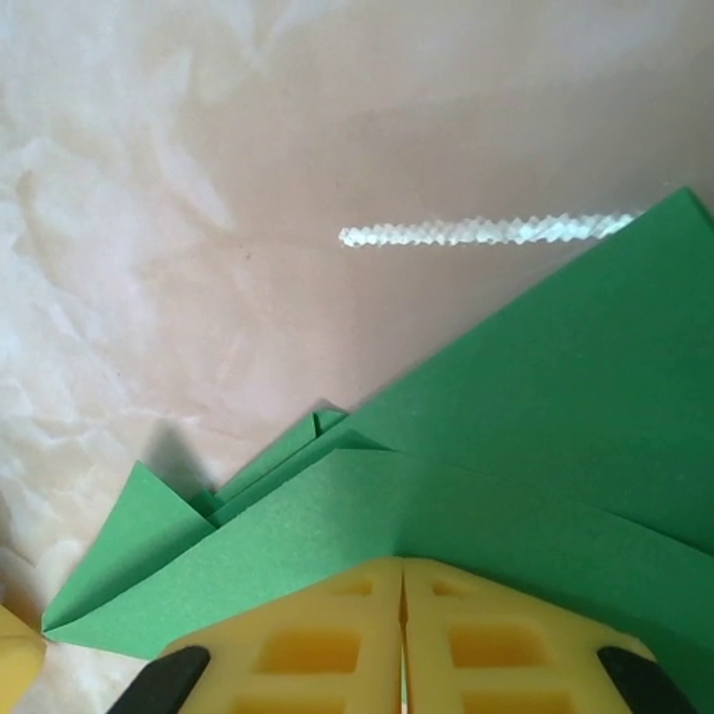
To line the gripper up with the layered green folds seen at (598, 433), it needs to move 2 cm to the right.
